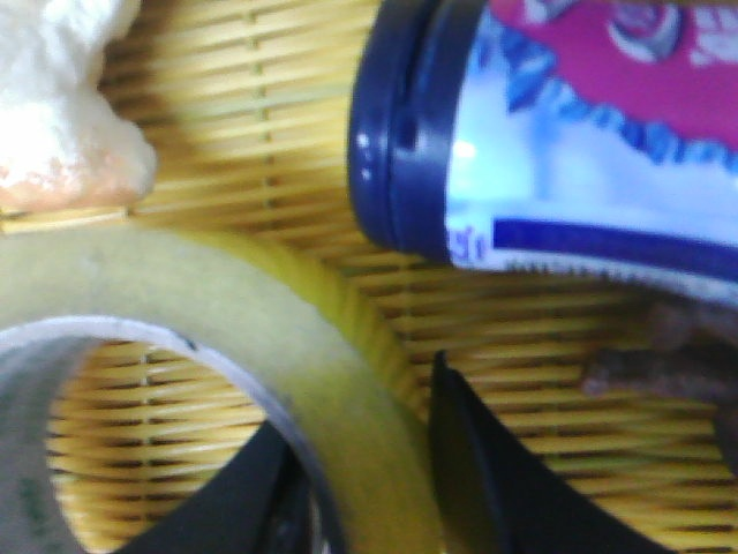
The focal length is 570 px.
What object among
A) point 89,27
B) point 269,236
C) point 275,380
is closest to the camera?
point 275,380

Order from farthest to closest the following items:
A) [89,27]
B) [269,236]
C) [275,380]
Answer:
1. [269,236]
2. [89,27]
3. [275,380]

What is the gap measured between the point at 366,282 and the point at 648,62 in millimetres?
77

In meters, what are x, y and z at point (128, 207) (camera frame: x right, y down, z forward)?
(-0.060, -0.014, 0.145)

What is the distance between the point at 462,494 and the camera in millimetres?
85

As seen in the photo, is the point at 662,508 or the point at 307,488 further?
the point at 662,508

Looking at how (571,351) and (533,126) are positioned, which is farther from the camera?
(571,351)

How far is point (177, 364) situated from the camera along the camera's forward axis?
14.7 cm

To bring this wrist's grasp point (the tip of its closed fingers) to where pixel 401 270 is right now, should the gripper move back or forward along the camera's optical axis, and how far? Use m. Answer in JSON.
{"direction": "forward", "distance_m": 0.020}

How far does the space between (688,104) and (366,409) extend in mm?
60

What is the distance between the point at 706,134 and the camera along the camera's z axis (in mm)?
76

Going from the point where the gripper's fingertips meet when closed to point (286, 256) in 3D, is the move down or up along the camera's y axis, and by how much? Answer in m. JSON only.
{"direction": "up", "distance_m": 0.033}

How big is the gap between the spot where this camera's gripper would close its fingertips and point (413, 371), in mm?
19

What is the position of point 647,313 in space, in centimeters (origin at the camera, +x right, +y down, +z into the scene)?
(6.2, 1.1, 12.6)

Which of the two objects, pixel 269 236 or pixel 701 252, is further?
pixel 269 236

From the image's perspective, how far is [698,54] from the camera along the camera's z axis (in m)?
0.078

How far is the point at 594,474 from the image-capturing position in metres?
0.134

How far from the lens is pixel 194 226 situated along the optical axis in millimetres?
144

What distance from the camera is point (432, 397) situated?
10.7cm

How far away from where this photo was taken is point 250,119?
0.141m

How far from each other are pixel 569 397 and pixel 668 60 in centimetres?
8.1

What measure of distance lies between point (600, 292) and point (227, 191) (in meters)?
0.092

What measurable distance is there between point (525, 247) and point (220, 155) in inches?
3.32

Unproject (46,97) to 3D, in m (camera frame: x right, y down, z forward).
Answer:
(-0.062, -0.032, 0.111)

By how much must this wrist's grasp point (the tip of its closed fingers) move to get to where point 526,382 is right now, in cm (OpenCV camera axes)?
(3.5, -0.4, 1.9)

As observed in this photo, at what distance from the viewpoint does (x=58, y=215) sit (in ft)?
0.489

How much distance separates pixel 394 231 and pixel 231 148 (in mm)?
63
